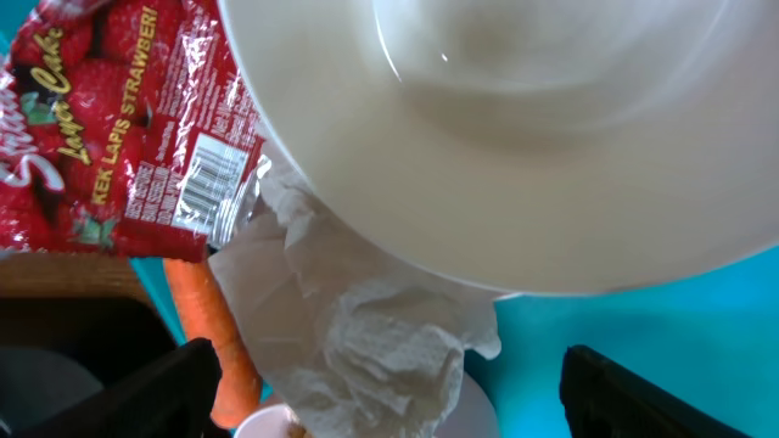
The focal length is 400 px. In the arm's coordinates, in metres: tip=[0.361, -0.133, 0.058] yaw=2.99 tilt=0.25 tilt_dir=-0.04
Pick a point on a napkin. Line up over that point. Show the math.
Napkin: at (360, 327)
Spot straight below the gripper: (388, 356)
Error right in the picture ≈ -0.008 m
Error up in the picture ≈ 0.006 m
Picture right, in the arm's axes = (cos(yaw), sin(yaw)) = (cos(2.99), sin(2.99)) = (-0.989, 0.151)
Picture up, in the arm's axes = (-sin(yaw), cos(yaw)) = (-0.151, -0.989)
Move = error right × picture right + error up × picture up = -0.008 × (-0.989, 0.151) + 0.006 × (-0.151, -0.989) = (0.007, -0.007) m
New position = tip + move = (0.361, -0.133) + (0.007, -0.007) = (0.368, -0.140) m
Distance to move = √(0.007² + (-0.007)²) = 0.010 m
Lined up to begin with (within 0.02 m)? 0.010 < 0.02, so yes
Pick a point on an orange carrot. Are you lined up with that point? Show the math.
Orange carrot: at (196, 292)
Spot straight below the gripper: (388, 356)
Error right in the picture ≈ -0.094 m
Error up in the picture ≈ -0.032 m, ignoring height (the point only appears above the landing spot because of the viewpoint)
Picture right, in the arm's axes = (cos(yaw), sin(yaw)) = (cos(2.99), sin(2.99)) = (-0.989, 0.151)
Picture up, in the arm's axes = (-sin(yaw), cos(yaw)) = (-0.151, -0.989)
Move = error right × picture right + error up × picture up = -0.094 × (-0.989, 0.151) + (-0.032) × (-0.151, -0.989) = (0.098, 0.017) m
New position = tip + move = (0.361, -0.133) + (0.098, 0.017) = (0.459, -0.116) m
Distance to move = √(0.098² + 0.017²) = 0.099 m
Lined up (within 0.02 m)? 0.099 ≥ 0.02, so no
